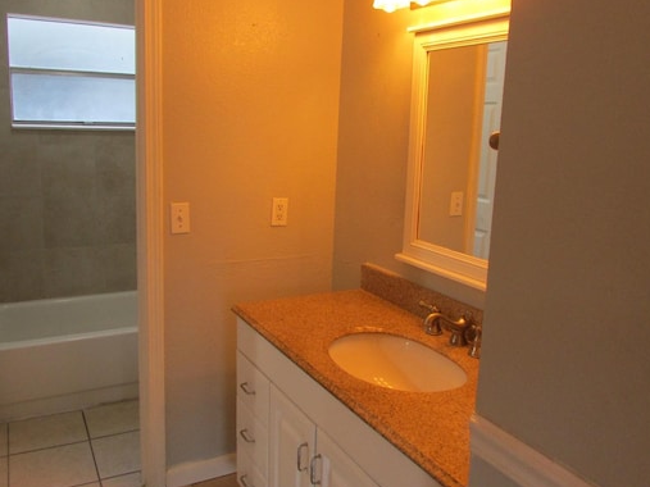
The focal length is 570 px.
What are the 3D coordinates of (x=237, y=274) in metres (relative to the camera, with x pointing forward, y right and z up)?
(2.26, -0.35, -0.12)

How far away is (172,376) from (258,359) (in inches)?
20.6

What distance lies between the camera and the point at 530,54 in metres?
0.67

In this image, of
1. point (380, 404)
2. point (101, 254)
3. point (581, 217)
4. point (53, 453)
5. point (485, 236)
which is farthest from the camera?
point (101, 254)

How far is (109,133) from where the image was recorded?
349cm

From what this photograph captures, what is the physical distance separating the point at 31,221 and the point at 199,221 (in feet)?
5.85

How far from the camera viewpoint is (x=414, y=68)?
1.85 metres

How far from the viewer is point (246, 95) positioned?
2.11 meters

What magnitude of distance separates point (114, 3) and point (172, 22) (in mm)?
1774

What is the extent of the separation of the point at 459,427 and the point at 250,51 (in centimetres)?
151

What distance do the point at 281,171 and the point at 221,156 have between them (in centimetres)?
25

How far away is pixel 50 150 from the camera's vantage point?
3.34 meters

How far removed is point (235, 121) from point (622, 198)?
1702 mm

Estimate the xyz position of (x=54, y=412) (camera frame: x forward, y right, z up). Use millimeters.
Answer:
(2878, -1361, -846)

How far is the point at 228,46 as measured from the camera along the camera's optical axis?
204 centimetres

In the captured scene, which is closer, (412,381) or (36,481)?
(412,381)

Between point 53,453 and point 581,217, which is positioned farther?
point 53,453

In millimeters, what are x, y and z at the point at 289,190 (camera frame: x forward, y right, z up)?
(2274, -145, 215)

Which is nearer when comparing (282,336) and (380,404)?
(380,404)

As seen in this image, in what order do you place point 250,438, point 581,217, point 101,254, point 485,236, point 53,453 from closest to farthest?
point 581,217 < point 485,236 < point 250,438 < point 53,453 < point 101,254

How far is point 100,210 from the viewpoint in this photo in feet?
11.6

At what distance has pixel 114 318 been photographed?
3.69 meters

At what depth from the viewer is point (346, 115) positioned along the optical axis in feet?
7.39
